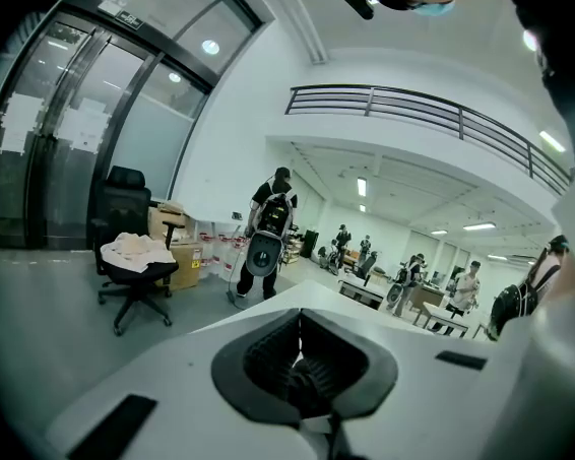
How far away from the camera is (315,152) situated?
317.0 cm

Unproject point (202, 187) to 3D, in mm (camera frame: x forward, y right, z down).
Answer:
(1981, -1182, -594)

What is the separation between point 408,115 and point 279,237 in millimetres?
2592

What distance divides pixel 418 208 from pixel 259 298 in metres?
4.616

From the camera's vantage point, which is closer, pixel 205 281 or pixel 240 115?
pixel 205 281

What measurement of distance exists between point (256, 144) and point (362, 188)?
251.1 cm

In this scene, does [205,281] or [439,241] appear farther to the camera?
[439,241]

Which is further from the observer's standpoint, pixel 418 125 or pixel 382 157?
pixel 382 157

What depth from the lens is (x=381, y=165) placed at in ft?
8.312

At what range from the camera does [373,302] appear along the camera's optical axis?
5.680 feet

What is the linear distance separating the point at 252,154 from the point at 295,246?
2947mm

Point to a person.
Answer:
(279, 175)

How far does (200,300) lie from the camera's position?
1.393 m

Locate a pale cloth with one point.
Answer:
(134, 259)

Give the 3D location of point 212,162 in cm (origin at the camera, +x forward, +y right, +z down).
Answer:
(197.5, -105.4, -93.9)

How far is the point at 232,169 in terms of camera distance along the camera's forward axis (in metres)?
2.265

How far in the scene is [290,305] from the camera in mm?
491

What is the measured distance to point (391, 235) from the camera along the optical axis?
14.732ft

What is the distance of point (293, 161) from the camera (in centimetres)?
343.7
